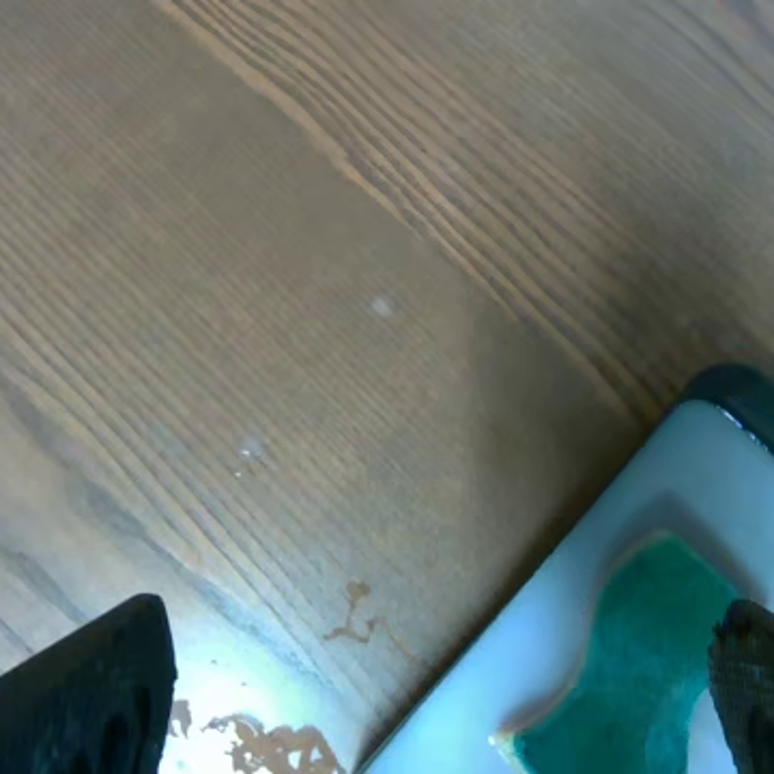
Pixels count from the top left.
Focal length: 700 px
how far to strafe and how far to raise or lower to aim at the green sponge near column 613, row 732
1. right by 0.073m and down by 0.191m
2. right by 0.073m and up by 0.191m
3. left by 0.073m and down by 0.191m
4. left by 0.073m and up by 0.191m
1. right by 0.073m and down by 0.191m

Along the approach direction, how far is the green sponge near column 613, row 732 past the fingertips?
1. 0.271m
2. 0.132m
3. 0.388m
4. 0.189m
2. 0.132m

